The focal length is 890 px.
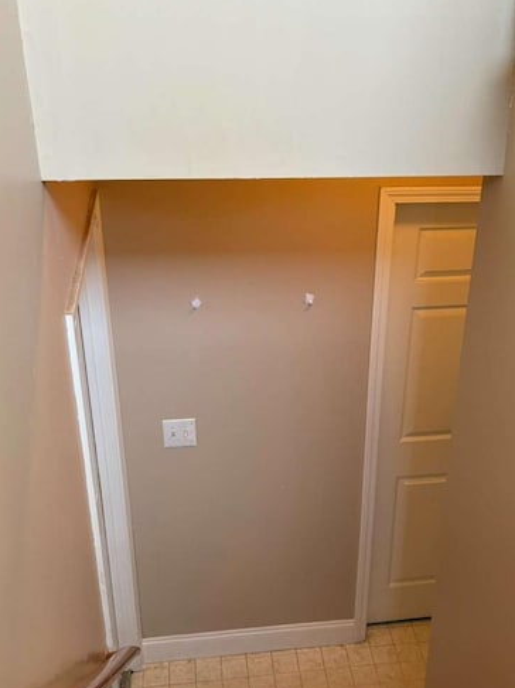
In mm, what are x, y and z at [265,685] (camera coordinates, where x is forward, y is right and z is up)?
(3578, 29, -1404)

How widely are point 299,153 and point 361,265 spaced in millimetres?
1268

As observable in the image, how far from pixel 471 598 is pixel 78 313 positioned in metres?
1.52

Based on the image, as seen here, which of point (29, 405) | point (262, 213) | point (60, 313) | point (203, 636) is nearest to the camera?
point (29, 405)

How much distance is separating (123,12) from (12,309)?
0.63 meters

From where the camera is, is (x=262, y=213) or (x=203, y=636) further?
(x=203, y=636)

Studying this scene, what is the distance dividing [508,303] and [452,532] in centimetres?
71

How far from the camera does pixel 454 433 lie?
7.51 ft

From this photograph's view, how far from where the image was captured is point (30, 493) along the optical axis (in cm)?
163

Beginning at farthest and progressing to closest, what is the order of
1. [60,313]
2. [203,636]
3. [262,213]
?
[203,636] > [262,213] > [60,313]

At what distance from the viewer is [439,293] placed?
3295 mm

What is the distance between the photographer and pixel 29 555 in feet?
5.24

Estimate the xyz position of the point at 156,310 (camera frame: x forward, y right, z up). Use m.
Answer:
(3.07, -0.34, 0.11)

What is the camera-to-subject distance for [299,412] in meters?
3.29

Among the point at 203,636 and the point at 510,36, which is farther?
the point at 203,636

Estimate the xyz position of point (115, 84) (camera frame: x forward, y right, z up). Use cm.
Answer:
(180, -27, 49)

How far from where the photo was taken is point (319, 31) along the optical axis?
1.80m

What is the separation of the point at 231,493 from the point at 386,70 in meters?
1.94

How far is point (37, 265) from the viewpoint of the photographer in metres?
1.75

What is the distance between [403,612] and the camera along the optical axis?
3.83 meters

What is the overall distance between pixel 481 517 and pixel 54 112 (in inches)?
51.2

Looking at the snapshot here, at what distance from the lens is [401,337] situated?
10.8 ft

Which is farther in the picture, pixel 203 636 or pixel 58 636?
pixel 203 636
